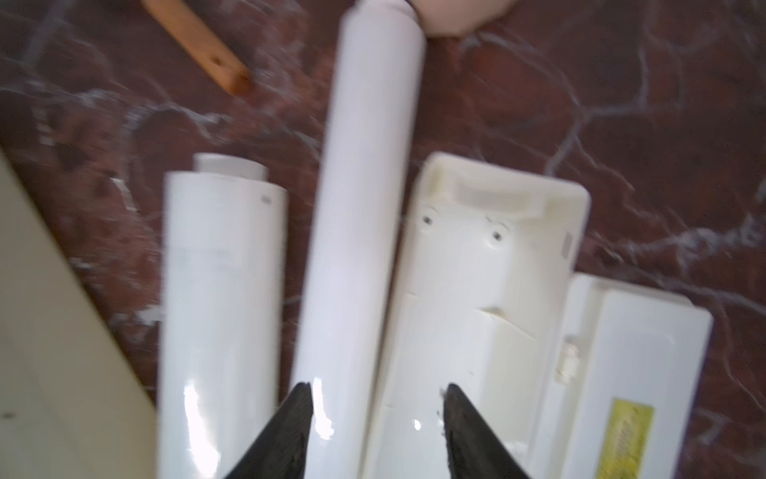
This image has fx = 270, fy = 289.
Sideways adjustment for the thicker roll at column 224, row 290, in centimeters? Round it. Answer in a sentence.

Measured left/right from the fingertips, the thicker roll at column 224, row 290 sits 9 cm to the left.

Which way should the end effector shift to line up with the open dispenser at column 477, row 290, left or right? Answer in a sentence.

The side of the gripper that the open dispenser at column 477, row 290 is on is the right.

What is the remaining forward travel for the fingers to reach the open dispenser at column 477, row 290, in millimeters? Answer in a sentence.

Looking down the gripper's axis, the fingertips are behind the open dispenser at column 477, row 290 by 111 mm.

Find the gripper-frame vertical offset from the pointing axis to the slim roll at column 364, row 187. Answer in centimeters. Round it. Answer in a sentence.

For the arm to point straight at the slim roll at column 364, row 187, its up/down shift in the gripper's own frame is 4 cm up.

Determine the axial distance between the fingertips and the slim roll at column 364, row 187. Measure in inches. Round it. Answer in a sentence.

Along where the gripper points, the separation between its tips and the slim roll at column 364, row 187 is 4 in.

